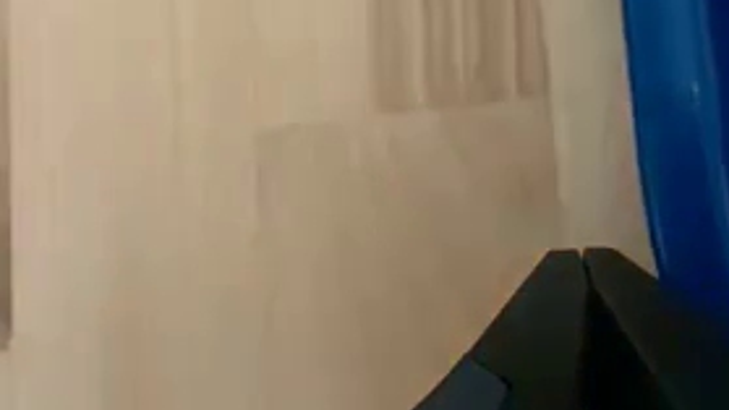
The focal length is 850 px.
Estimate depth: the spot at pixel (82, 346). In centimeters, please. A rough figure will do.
about 16 cm

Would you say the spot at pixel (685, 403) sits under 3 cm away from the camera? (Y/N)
N

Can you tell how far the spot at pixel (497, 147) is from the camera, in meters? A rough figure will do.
about 0.13 m

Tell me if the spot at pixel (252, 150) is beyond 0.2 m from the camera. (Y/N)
N

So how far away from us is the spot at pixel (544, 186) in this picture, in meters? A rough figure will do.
about 0.13 m

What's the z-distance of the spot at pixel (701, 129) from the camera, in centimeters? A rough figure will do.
about 11 cm

